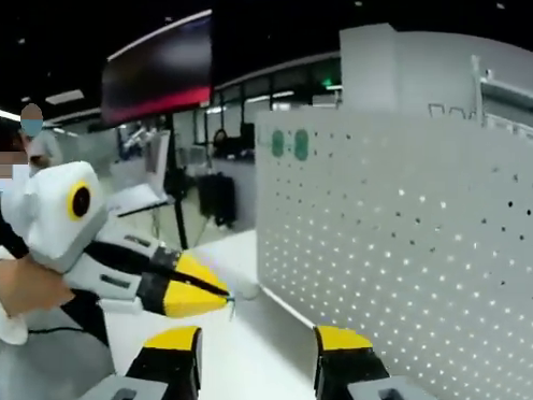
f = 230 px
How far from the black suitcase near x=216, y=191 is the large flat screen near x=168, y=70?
approximately 2121mm
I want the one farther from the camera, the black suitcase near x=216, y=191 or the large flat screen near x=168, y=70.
the black suitcase
